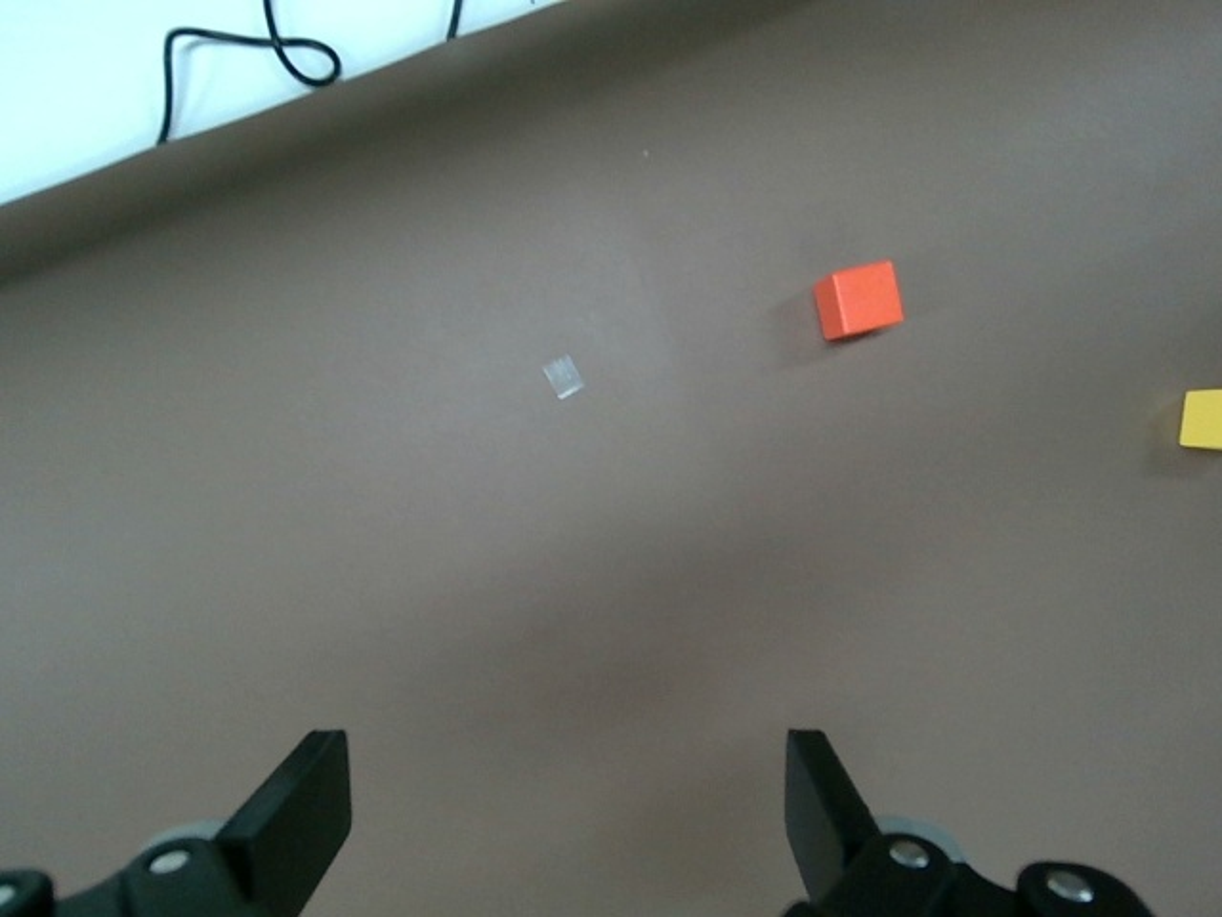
| width (the block at (x=854, y=297)) (centimeters) | 6.5 |
| the block at (x=854, y=297) depth estimate (centimeters) | 57.9 |
